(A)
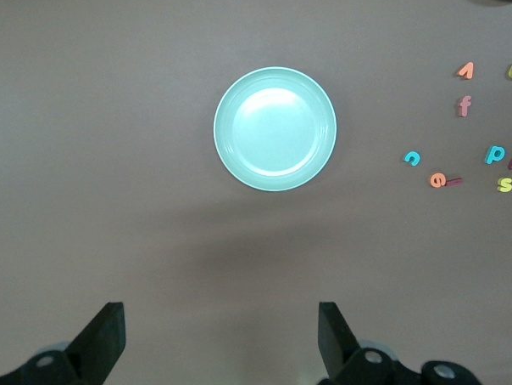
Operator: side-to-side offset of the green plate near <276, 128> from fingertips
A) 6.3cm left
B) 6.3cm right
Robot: B
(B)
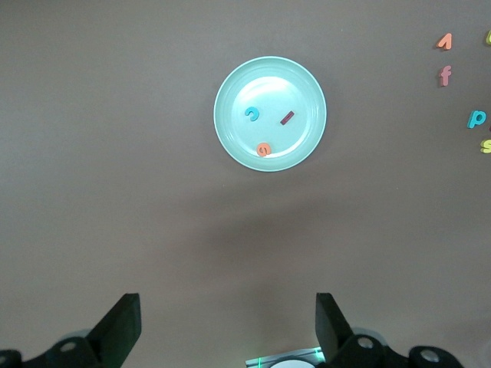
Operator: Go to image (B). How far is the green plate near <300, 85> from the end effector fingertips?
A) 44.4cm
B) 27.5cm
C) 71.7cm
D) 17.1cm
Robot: A
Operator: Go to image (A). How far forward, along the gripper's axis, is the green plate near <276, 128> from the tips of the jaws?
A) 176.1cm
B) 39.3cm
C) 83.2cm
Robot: B
